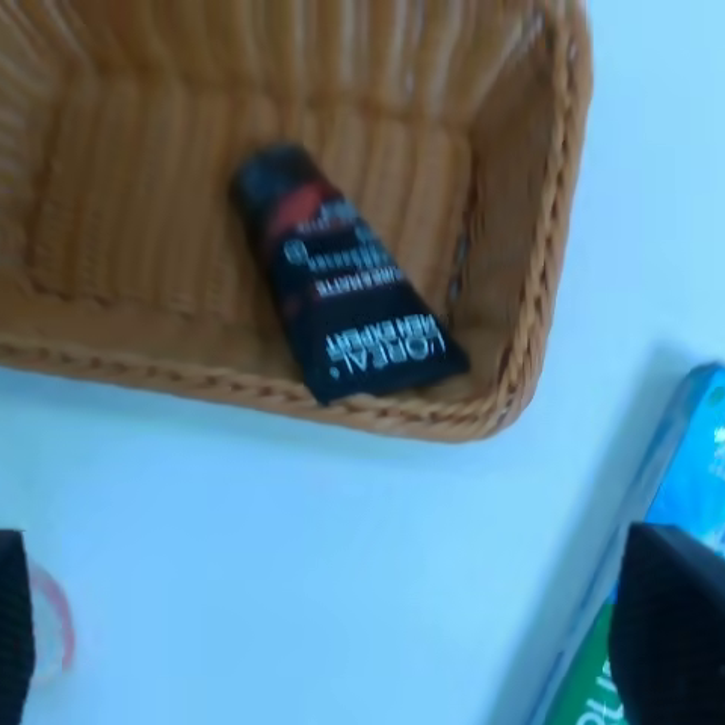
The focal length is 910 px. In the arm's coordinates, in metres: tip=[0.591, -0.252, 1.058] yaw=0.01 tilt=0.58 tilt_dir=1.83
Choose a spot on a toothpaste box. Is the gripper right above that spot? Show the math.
Toothpaste box: at (715, 459)
Where the gripper would land: (417, 542)
Gap right in the image ≈ 0.125 m
Gap up in the image ≈ 0.035 m
Image right, in the arm's axes = (cos(yaw), sin(yaw)) = (cos(0.01), sin(0.01)) = (1.000, 0.010)
Image up, in the arm's axes = (-sin(yaw), cos(yaw)) = (-0.010, 1.000)
Move = gap right × image right + gap up × image up = 0.125 × (1.000, 0.010) + 0.035 × (-0.010, 1.000) = (0.125, 0.036) m
Target = tip + move = (0.591, -0.252) + (0.125, 0.036) = (0.716, -0.216) m
Distance to move = √(0.125² + 0.036²) = 0.130 m
Lined up (within 0.02 m)? 0.130 ≥ 0.02, so no
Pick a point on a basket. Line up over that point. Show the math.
Basket: at (59, 234)
Where the gripper would land: (417, 542)
Gap right in the image ≈ -0.174 m
Gap up in the image ≈ 0.153 m
Image right, in the arm's axes = (cos(yaw), sin(yaw)) = (cos(0.01), sin(0.01)) = (1.000, 0.010)
Image up, in the arm's axes = (-sin(yaw), cos(yaw)) = (-0.010, 1.000)
Move = gap right × image right + gap up × image up = -0.174 × (1.000, 0.010) + 0.153 × (-0.010, 1.000) = (-0.176, 0.151) m
Target = tip + move = (0.591, -0.252) + (-0.176, 0.151) = (0.415, -0.101) m
Distance to move = √((-0.176)² + 0.151²) = 0.232 m
Lined up to begin with (within 0.02 m)? 0.232 ≥ 0.02, so no
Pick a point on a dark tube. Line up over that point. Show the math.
Dark tube: at (361, 333)
Where the gripper would land: (417, 542)
Gap right in the image ≈ -0.017 m
Gap up in the image ≈ 0.084 m
Image right, in the arm's axes = (cos(yaw), sin(yaw)) = (cos(0.01), sin(0.01)) = (1.000, 0.010)
Image up, in the arm's axes = (-sin(yaw), cos(yaw)) = (-0.010, 1.000)
Move = gap right × image right + gap up × image up = -0.017 × (1.000, 0.010) + 0.084 × (-0.010, 1.000) = (-0.018, 0.084) m
Target = tip + move = (0.591, -0.252) + (-0.018, 0.084) = (0.573, -0.168) m
Distance to move = √((-0.018)² + 0.084²) = 0.086 m
Lined up to begin with (within 0.02 m)? 0.086 ≥ 0.02, so no
